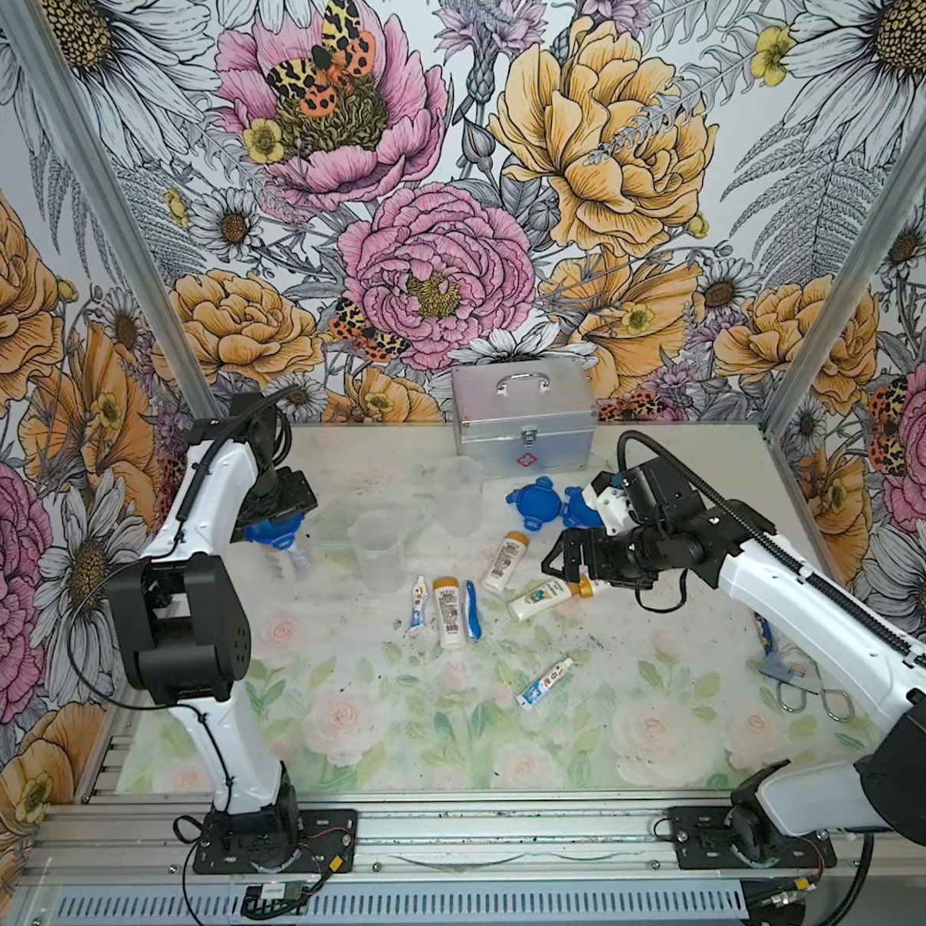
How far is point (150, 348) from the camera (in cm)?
103.9
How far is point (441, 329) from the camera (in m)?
1.091
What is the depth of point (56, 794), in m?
0.796
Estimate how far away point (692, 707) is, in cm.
87.0
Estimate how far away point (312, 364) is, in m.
1.159
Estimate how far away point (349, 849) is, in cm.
74.1
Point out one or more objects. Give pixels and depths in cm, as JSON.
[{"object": "toothpaste tube front", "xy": [532, 692], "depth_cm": 87.1}]
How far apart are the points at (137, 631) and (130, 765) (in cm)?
46.1
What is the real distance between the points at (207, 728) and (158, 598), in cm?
13.5
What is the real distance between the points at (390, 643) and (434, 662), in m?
0.077
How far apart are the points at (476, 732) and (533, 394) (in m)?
0.585
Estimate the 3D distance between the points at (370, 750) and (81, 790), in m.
0.424
